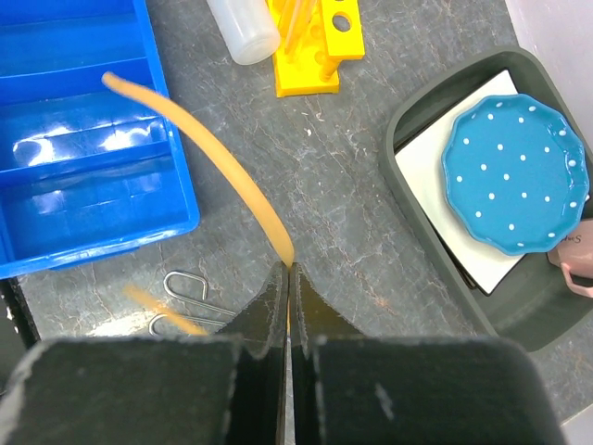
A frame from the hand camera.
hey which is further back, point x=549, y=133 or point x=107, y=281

point x=549, y=133

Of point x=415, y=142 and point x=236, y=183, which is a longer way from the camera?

point x=415, y=142

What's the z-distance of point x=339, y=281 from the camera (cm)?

44.7 centimetres

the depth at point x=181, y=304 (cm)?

40.4 centimetres

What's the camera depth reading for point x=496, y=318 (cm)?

48.8 centimetres

